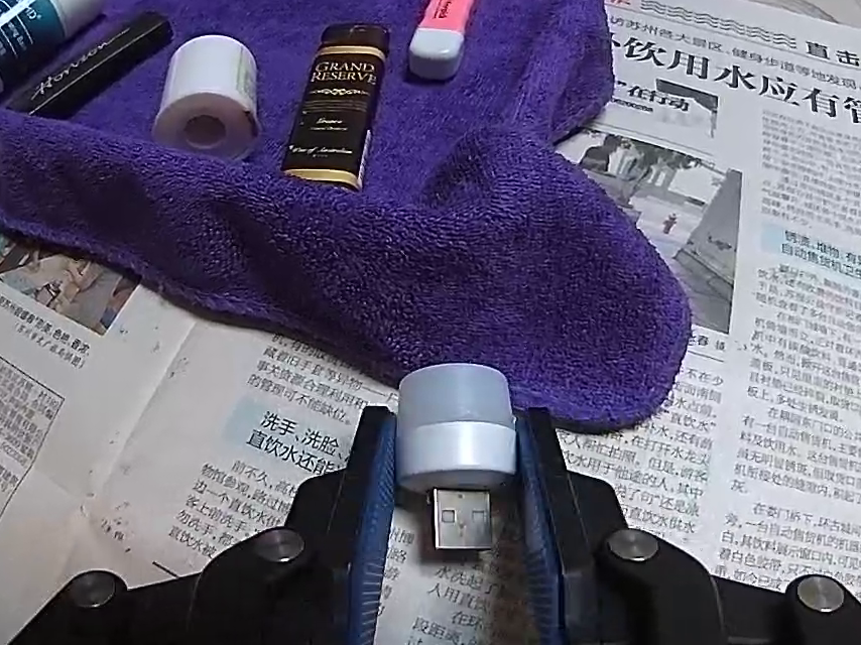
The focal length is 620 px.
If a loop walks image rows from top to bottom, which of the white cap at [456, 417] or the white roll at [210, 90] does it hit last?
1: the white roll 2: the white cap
2: the white cap
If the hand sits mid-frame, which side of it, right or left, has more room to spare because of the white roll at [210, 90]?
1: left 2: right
2: right
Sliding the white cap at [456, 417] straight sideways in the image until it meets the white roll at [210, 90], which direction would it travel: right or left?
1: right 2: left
2: left
